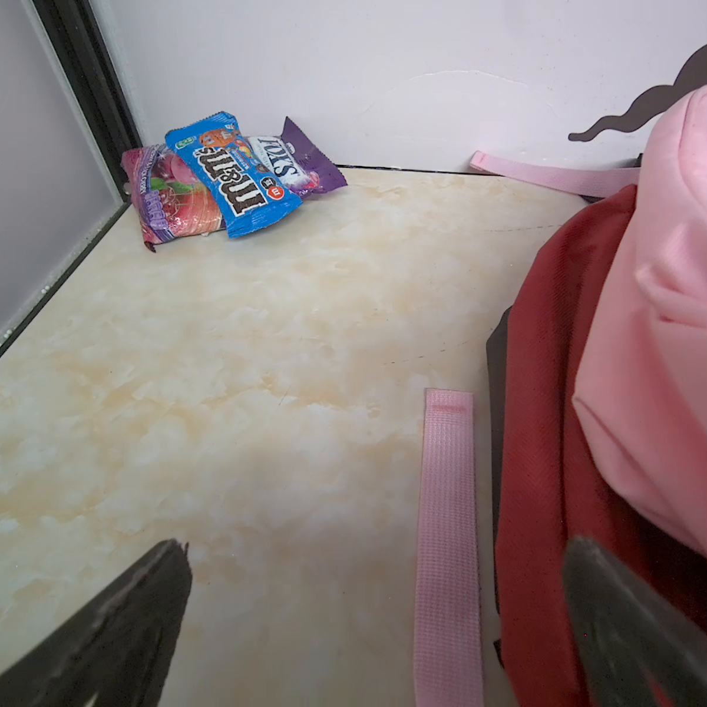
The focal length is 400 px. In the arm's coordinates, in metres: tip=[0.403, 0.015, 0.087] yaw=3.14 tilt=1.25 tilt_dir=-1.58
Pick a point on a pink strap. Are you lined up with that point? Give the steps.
Pink strap: pixel (446, 595)
Spot straight below the gripper: (365, 640)
Offset right in the picture ≈ 0.032 m
Offset up in the picture ≈ 0.013 m
Picture right, in the arm's axes = (cos(yaw), sin(yaw)) = (cos(3.14), sin(3.14)) = (-1.000, 0.002)
Picture up, in the arm's axes = (-sin(yaw), cos(yaw)) = (-0.002, -1.000)
Move = offset right × picture right + offset up × picture up = 0.032 × (-1.000, 0.002) + 0.013 × (-0.002, -1.000) = (-0.032, -0.013) m
Goal = tip + move = (0.403, 0.015) + (-0.032, -0.013) = (0.371, 0.002) m
Distance to move = √((-0.032)² + (-0.013)²) = 0.035 m
Lined up (within 0.02 m)? 0.035 ≥ 0.02, so no
